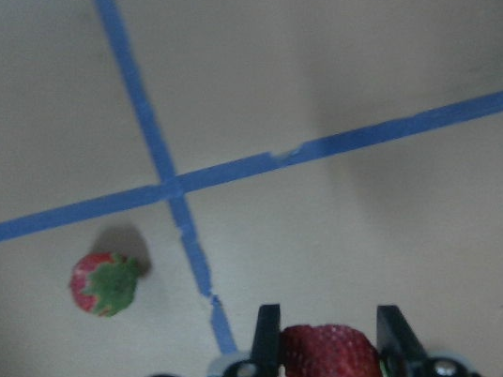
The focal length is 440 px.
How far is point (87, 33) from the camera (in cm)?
20.6
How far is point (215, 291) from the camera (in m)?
0.23
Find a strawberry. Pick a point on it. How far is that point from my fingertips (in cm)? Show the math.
Where the fingertips would meet: pixel (330, 331), depth: about 16.0 cm
Strawberry: pixel (102, 285), depth: about 20.6 cm
Forward = object depth - fingertip depth = 20.6 - 16.0 = 4.6 cm
Right of the fingertips: about -10.4 cm
Down from the fingertips: about -0.5 cm
Distance = sqrt(forward^2 + right^2 + down^2) = sqrt(4.6^2 + (-10.4)^2 + (-0.5)^2) = 11.4 cm
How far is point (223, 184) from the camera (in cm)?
22.2
